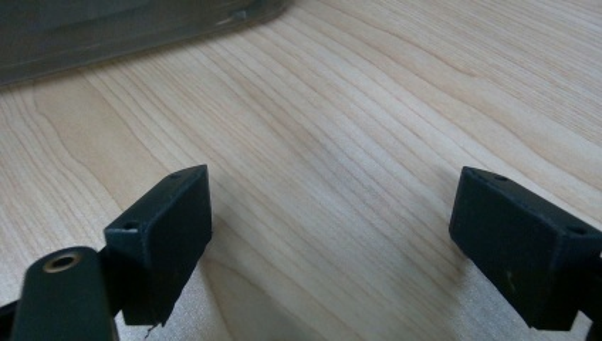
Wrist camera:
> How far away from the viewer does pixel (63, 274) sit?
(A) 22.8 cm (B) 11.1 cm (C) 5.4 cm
C
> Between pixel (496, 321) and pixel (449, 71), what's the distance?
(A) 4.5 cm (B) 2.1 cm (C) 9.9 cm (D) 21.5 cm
C
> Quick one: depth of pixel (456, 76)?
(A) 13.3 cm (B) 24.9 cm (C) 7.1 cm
A
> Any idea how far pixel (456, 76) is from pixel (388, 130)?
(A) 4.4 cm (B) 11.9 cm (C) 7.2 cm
A
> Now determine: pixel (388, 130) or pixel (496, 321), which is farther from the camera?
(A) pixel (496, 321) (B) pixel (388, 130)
B
